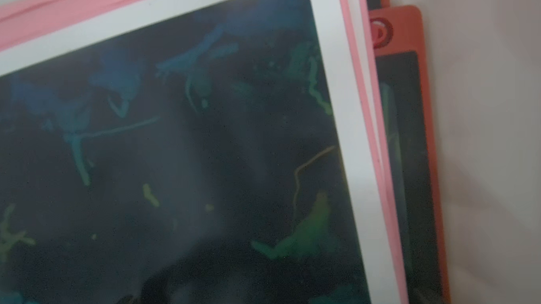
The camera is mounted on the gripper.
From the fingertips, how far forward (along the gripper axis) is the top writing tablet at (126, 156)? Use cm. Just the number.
2.2

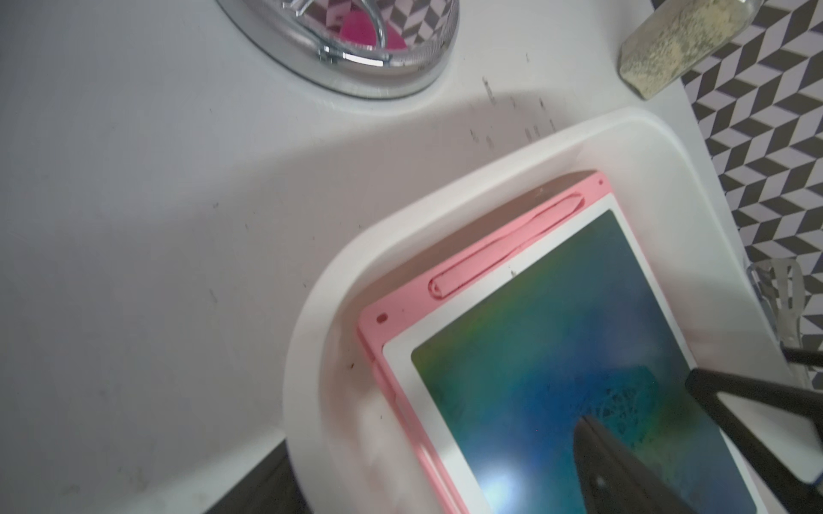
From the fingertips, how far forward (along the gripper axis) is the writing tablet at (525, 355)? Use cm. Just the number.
4.6

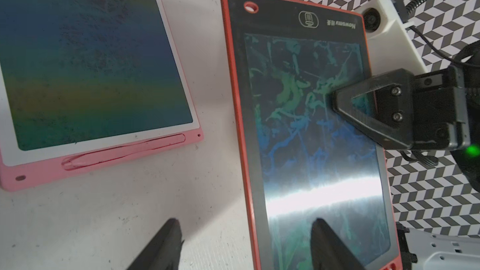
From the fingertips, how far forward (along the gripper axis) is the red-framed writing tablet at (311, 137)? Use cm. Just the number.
7.8

